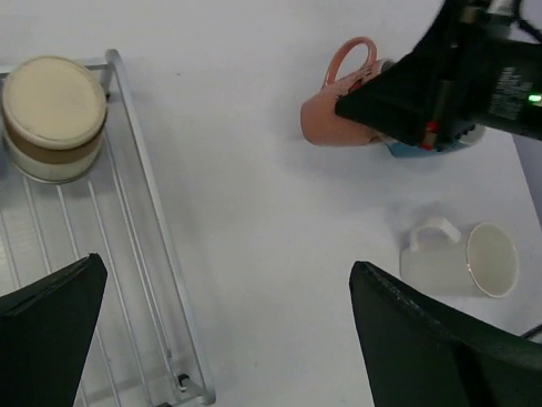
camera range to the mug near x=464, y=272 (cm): 45.9
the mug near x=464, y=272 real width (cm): 7.3
